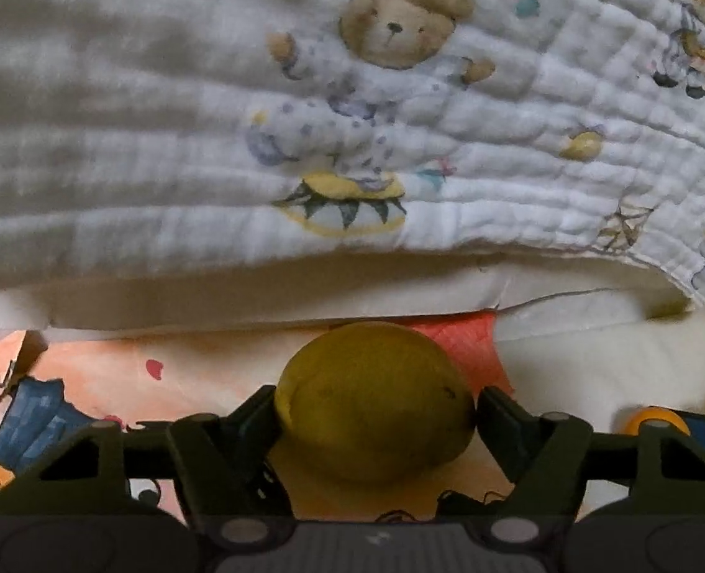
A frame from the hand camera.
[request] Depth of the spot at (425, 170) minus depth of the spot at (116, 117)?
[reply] 5.4 centimetres, approximately.
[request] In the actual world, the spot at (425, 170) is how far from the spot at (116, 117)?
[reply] The distance is about 7.9 centimetres.
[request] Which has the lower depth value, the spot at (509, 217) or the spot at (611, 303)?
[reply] The nearer one is the spot at (509, 217).
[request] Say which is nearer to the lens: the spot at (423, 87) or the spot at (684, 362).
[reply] The spot at (423, 87).
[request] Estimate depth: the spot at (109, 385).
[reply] Depth: 15.1 centimetres.
